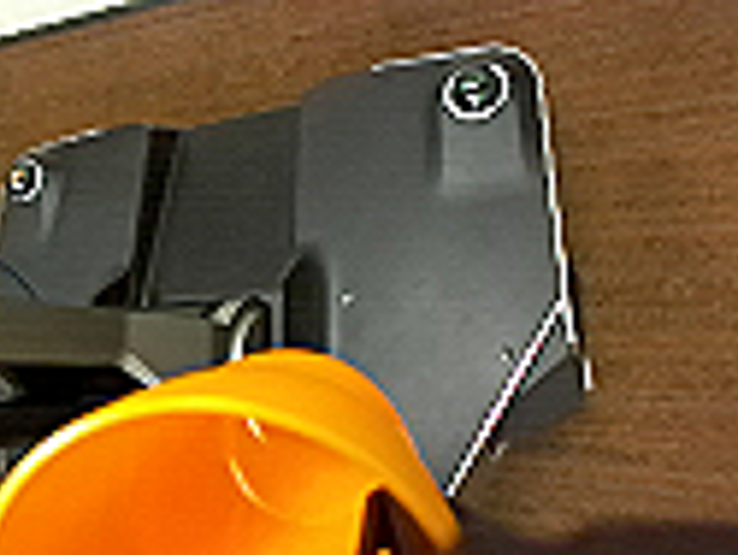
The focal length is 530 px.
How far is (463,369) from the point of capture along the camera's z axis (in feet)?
1.386

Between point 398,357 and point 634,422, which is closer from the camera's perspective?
point 398,357

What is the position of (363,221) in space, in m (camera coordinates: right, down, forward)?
(-0.006, -0.050, 0.478)

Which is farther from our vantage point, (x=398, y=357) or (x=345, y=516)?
(x=398, y=357)

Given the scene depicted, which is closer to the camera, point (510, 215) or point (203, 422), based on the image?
point (203, 422)

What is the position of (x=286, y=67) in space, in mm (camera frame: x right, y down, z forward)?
(-127, -322, 809)

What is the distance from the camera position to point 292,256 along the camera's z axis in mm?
474

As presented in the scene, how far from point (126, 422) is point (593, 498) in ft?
1.763

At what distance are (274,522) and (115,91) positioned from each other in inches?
35.57

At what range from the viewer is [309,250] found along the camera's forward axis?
1.587 feet

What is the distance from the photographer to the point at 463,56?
1.630 feet

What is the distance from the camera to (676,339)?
56.5 centimetres

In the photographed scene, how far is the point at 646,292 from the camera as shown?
0.567 metres

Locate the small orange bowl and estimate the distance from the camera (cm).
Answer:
[221,475], 16.8 cm

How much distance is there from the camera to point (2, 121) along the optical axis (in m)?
0.945

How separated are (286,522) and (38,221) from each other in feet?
1.960

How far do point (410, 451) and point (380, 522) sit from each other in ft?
0.095

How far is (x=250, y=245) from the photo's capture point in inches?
21.44
